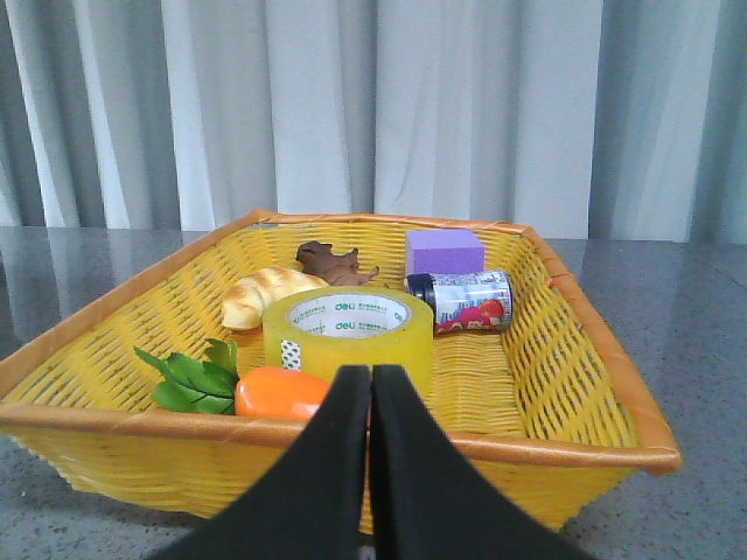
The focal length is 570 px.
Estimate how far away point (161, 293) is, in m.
0.378
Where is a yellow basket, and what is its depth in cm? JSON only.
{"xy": [545, 403], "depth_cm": 31.4}
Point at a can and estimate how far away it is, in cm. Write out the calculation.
Pixel: (475, 300)
Edges: (458, 274), (461, 329)
Size in pixels = √((461 - 458)² + (329 - 274)²) = 55 px
Physical size ≈ 4.2 cm
Depth = focal length × physical size / size in pixels = 570 × 4.2 / 55 = 43.5 cm
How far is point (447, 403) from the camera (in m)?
0.350
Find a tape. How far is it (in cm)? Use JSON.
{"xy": [375, 315], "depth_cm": 40.0}
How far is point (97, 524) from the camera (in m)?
0.266
